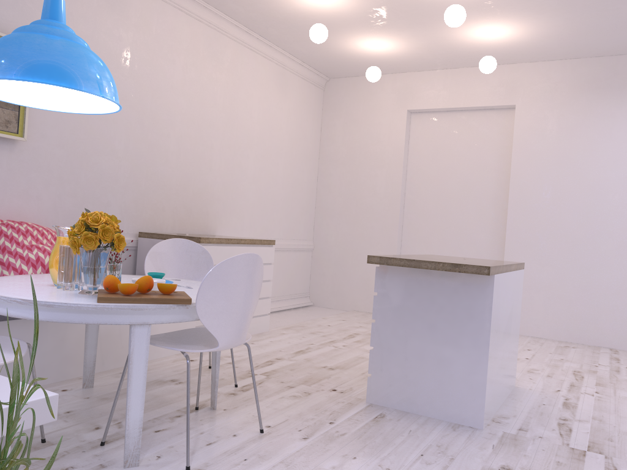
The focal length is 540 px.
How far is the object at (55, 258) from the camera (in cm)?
239.8
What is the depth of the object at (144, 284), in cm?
215.2
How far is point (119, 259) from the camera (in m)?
2.456
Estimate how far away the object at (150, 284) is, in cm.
244.5
